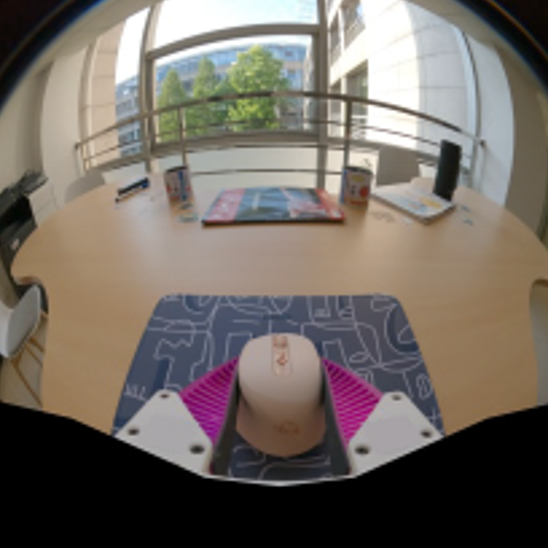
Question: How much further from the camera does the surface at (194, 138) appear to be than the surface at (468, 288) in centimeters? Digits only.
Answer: 137.6

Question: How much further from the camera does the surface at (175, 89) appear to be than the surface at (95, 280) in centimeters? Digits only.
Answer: 107.5

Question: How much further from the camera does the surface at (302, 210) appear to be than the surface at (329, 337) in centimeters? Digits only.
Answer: 23.3

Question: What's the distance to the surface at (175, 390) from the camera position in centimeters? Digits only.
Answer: 18.1

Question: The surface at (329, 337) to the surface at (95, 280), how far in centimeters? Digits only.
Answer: 37.3

